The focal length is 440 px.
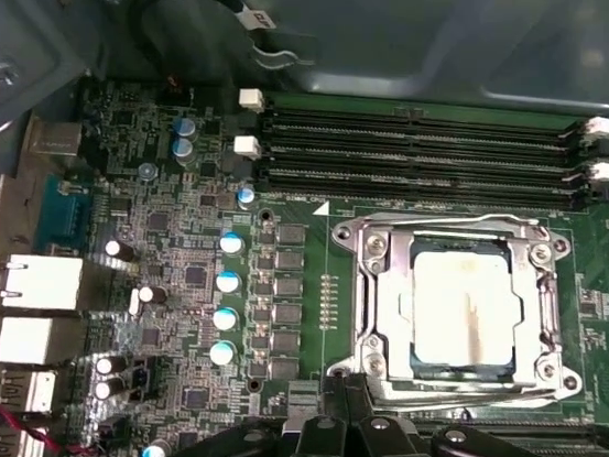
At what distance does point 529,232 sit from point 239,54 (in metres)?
0.141

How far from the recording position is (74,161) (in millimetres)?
162

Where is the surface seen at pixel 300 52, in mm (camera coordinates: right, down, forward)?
(-2, -70, 173)

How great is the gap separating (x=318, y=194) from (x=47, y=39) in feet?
0.350

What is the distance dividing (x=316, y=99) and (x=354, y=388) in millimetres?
122

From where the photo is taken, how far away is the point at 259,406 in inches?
6.55

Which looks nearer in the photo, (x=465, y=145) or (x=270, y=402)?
(x=270, y=402)

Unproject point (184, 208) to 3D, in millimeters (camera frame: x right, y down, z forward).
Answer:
(-49, -8, 181)

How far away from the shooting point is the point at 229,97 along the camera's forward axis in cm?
19.2

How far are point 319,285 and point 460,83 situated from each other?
4.14 inches

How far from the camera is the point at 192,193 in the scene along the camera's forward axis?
18.2 cm

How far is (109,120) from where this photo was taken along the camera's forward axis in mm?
187

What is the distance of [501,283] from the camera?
0.174 metres

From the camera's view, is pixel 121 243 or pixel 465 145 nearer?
pixel 121 243

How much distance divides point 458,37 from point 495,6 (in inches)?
0.73

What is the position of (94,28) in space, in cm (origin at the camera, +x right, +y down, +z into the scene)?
(-6.7, -6.4, 13.9)

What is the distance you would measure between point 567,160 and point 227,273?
0.509 feet

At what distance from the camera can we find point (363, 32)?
6.26 inches

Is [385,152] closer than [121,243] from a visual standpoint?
No

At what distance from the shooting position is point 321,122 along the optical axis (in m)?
0.187

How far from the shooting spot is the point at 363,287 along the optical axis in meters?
0.174
